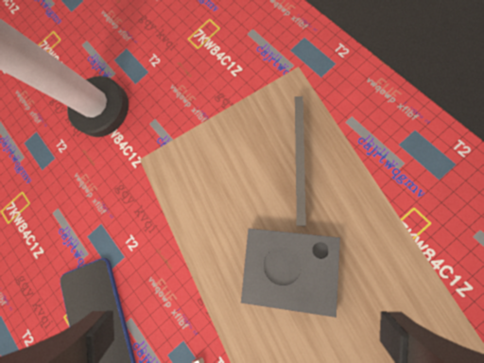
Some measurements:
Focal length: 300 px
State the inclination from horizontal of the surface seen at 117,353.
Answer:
0°
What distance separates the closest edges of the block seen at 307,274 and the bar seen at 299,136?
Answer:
0.9 cm
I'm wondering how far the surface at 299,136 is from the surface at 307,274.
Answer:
16.3 cm
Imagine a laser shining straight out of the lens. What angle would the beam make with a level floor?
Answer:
75°
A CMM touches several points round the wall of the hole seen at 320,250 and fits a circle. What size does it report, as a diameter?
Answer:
1.9 cm
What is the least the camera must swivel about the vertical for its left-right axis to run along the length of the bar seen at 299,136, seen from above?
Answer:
89°
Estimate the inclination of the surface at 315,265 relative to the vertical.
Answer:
90°
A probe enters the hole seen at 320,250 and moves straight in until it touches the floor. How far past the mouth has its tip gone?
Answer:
1.1 cm
